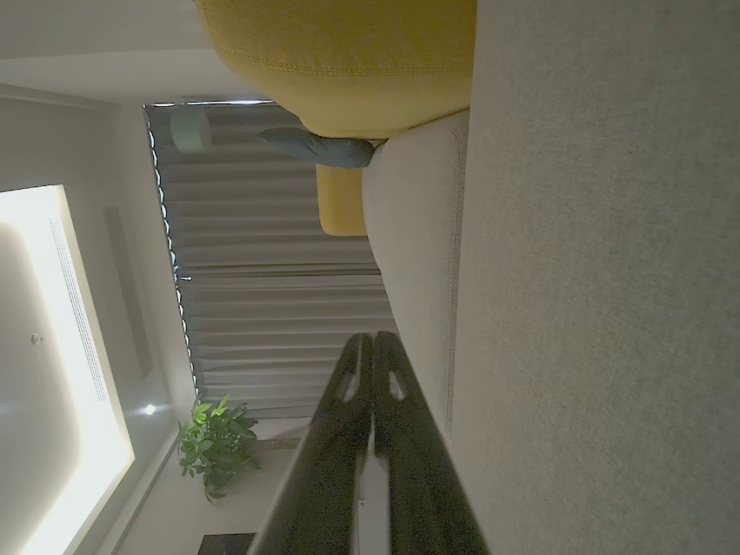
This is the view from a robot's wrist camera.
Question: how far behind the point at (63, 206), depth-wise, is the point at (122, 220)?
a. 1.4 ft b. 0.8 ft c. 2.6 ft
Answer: c.

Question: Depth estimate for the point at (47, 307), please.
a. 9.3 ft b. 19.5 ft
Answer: a.

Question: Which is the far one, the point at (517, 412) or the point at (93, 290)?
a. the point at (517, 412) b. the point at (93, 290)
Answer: b.

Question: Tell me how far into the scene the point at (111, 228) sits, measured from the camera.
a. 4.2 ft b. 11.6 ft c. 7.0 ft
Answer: b.

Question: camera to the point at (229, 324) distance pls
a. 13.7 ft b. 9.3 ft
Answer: a.

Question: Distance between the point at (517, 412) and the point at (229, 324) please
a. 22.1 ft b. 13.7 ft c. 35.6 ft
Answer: b.

